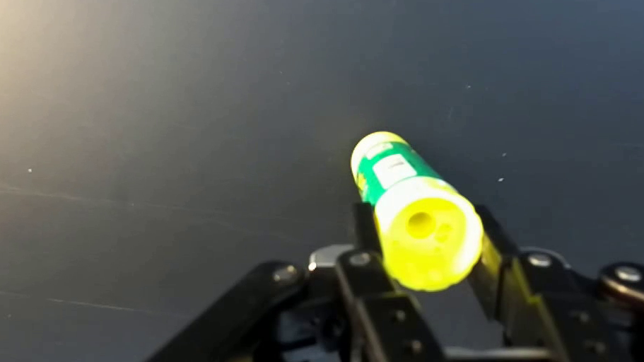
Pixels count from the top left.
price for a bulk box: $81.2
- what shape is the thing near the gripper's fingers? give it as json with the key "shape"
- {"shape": "cylinder"}
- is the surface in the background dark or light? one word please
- dark
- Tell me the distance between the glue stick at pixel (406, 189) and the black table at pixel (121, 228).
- 0.173 meters
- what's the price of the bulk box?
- it's $81.2
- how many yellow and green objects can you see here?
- there is just one.
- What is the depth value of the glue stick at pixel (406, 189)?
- 0.161 meters
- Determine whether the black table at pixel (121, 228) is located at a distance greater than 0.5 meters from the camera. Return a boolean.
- False
